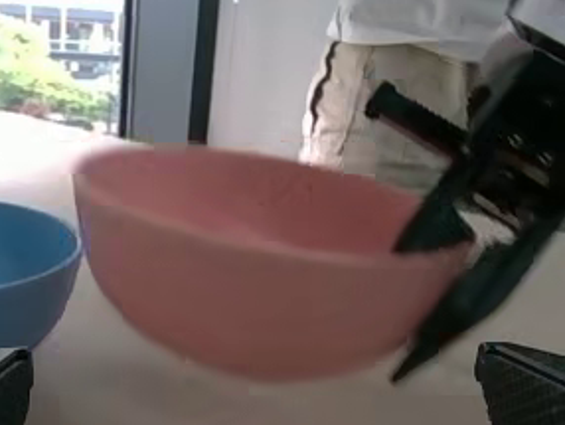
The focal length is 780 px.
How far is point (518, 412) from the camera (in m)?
0.094
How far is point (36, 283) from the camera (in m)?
0.299
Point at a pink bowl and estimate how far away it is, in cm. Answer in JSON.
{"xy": [253, 261], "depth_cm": 22.1}
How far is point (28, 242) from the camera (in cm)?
37.1
